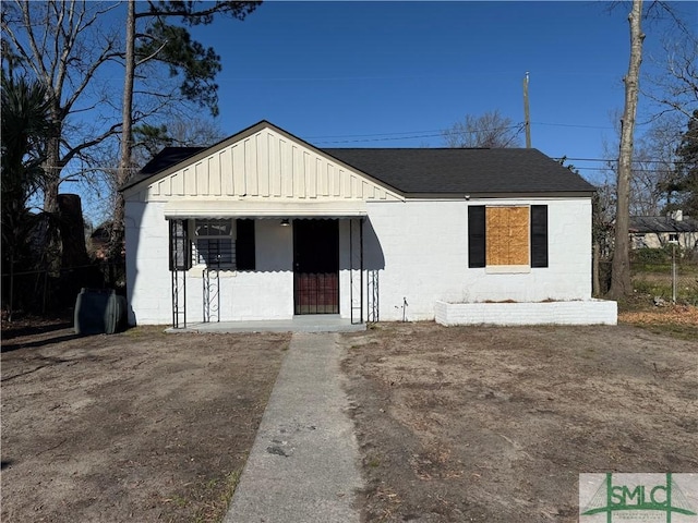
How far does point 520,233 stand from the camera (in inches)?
408

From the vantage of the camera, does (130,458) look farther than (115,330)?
No

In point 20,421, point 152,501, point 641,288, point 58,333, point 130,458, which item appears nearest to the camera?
point 152,501

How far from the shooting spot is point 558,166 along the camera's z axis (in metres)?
11.9

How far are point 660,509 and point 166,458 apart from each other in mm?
3446

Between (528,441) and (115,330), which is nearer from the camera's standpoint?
(528,441)

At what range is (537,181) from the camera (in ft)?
35.0

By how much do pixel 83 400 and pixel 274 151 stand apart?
240 inches

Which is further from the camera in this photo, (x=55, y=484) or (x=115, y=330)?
(x=115, y=330)

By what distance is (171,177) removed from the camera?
941 centimetres

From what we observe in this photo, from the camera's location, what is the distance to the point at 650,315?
10555mm

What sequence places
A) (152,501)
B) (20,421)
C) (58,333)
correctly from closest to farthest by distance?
(152,501), (20,421), (58,333)

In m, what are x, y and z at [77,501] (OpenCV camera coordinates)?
(-1.75, 1.55, 2.96)

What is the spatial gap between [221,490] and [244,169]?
7441mm

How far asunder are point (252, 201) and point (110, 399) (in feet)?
17.4

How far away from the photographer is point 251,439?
3.91 m

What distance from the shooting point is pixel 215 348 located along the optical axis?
25.0ft

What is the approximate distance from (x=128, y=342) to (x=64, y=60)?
1584 centimetres

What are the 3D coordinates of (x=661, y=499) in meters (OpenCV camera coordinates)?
(2.03, 1.55, 2.98)

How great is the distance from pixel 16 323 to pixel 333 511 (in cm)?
969

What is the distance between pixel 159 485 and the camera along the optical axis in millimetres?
3150

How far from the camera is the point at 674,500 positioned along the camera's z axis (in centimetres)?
295

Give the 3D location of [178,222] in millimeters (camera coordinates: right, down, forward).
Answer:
(-3580, -812, 9609)
